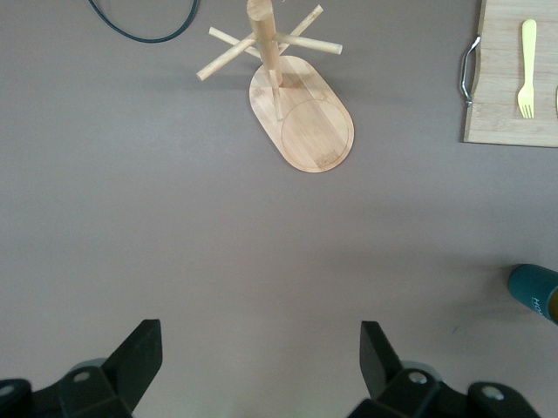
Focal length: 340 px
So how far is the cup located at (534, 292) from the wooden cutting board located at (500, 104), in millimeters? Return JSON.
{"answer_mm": 325}
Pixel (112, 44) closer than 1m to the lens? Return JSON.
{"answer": true}
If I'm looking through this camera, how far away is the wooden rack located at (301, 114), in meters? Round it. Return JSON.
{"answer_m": 0.59}
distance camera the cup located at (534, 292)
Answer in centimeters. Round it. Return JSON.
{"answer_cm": 57}
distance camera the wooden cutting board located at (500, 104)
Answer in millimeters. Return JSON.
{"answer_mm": 576}
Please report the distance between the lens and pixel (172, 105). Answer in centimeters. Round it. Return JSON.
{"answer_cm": 61}
